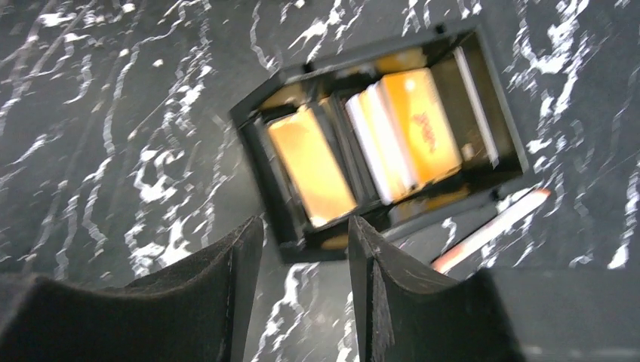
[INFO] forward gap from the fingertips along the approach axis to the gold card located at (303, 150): 0.099 metres
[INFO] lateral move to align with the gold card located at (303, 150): 0.004 metres left
